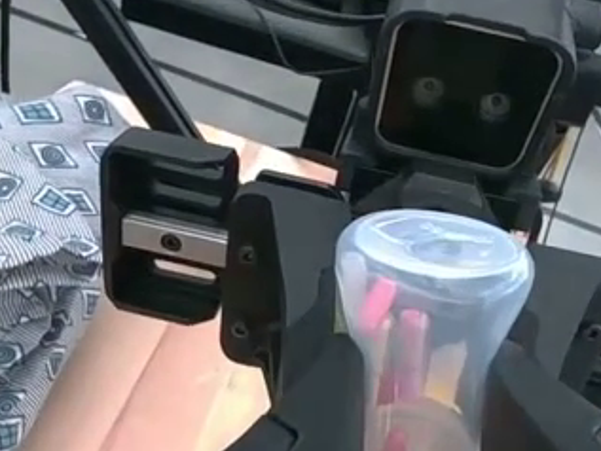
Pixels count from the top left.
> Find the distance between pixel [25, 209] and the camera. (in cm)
29.4 centimetres.
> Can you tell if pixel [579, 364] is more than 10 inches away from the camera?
No.
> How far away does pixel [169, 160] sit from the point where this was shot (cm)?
17.4 centimetres.
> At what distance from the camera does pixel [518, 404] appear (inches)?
3.0 inches.
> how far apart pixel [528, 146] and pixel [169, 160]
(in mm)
101 millimetres.
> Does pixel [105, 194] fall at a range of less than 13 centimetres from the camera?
No.
